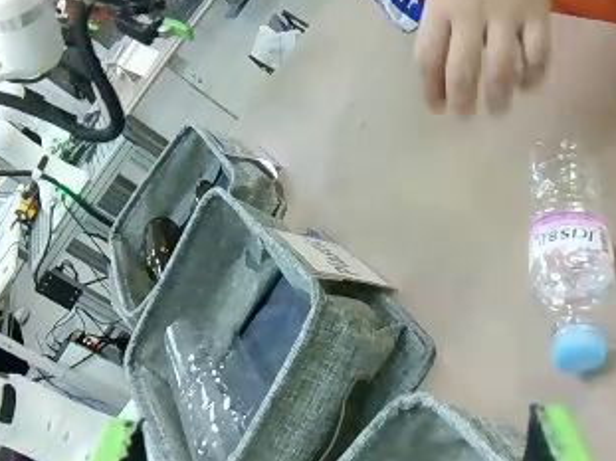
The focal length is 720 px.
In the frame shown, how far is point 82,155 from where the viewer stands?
8.597 feet

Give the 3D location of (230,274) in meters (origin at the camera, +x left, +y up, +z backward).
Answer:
(0.083, -0.047, -0.761)

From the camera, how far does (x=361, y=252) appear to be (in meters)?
0.672

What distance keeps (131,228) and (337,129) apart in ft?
1.282

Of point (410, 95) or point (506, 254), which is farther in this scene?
point (410, 95)

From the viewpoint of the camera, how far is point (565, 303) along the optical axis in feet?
1.419

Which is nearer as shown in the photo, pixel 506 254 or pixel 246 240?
pixel 506 254

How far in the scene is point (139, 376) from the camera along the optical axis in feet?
2.337

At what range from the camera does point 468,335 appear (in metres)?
0.510

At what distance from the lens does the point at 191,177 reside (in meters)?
1.063

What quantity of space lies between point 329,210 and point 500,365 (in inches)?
12.90

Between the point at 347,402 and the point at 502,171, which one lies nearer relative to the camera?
the point at 347,402

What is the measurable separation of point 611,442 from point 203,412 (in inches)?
17.28

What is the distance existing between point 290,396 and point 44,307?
2329 mm

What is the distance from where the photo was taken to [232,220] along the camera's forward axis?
0.729 m

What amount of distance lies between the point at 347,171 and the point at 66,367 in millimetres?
2102

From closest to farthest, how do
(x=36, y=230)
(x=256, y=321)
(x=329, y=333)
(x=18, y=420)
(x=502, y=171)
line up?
(x=329, y=333), (x=502, y=171), (x=256, y=321), (x=18, y=420), (x=36, y=230)

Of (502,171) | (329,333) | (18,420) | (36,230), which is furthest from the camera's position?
(36,230)

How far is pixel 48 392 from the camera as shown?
1.022 metres

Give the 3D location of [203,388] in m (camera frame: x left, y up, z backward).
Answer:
(0.111, -0.168, -0.739)

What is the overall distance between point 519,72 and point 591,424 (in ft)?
0.728

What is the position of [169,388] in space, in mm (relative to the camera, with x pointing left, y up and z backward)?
(147, -168, -734)

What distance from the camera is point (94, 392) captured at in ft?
8.085
